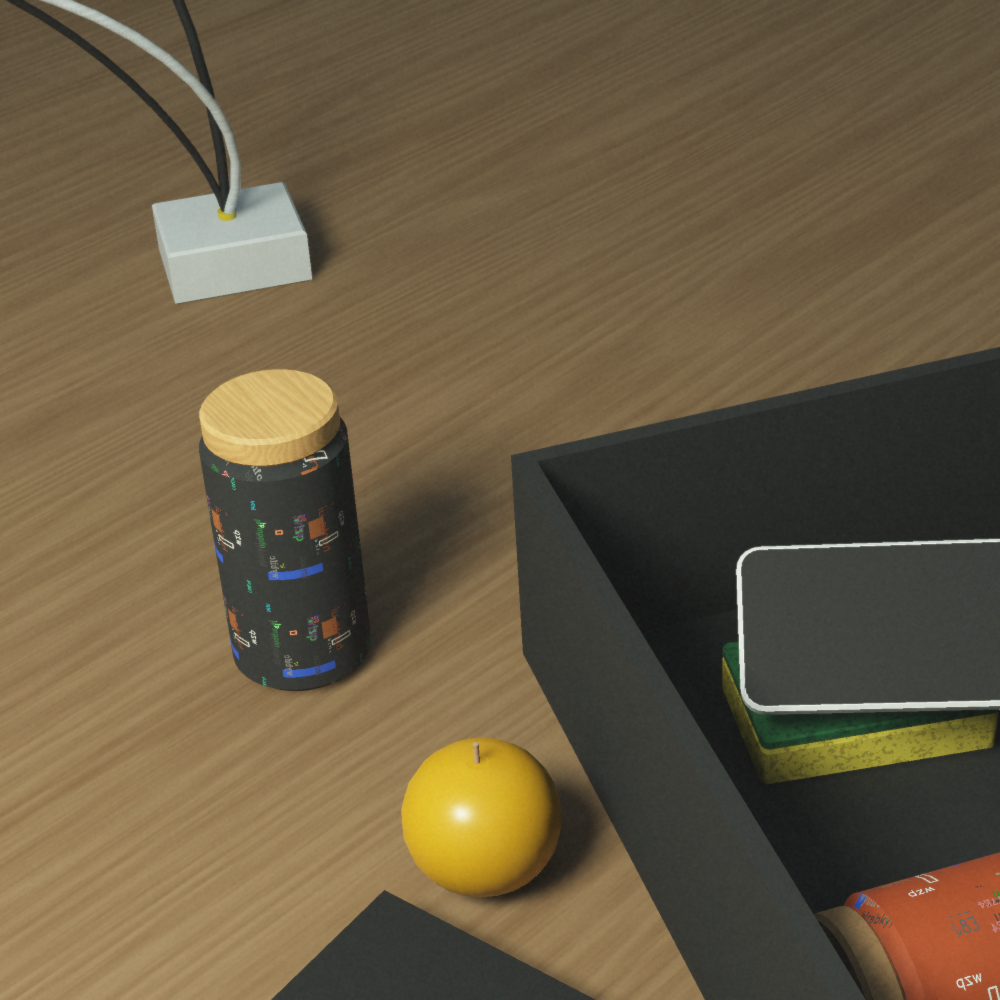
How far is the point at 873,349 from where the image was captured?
1.247 metres

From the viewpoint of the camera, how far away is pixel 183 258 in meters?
1.321

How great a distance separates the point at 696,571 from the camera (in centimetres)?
101.8

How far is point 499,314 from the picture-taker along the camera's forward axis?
1.306m

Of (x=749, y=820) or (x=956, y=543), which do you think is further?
(x=956, y=543)

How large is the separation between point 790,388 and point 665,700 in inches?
17.56

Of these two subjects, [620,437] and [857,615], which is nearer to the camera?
[857,615]

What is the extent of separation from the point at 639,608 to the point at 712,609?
0.135ft

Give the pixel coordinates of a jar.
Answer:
(285, 528)

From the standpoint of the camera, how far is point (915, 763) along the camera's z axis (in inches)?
37.02

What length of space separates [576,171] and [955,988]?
0.845 meters

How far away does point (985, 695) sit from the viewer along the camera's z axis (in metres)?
0.885

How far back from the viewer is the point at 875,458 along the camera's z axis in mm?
1014

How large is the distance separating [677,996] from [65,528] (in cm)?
47.3

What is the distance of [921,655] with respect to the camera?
895 mm

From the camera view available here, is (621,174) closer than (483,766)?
No

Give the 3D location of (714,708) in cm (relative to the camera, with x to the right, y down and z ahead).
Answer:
(10.3, 10.0, 97.9)

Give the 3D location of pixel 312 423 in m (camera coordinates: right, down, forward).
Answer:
(-0.086, -0.035, 0.932)
